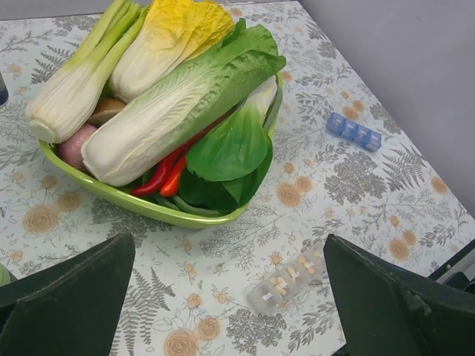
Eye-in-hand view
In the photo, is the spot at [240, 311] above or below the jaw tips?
In the photo, the spot at [240, 311] is below the jaw tips.
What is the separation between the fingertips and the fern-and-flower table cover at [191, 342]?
30.0 cm away.
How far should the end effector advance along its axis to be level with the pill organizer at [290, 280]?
Roughly 12.8 cm.
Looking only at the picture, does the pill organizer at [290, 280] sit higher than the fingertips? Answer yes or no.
No.
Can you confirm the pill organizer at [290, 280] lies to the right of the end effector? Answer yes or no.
yes
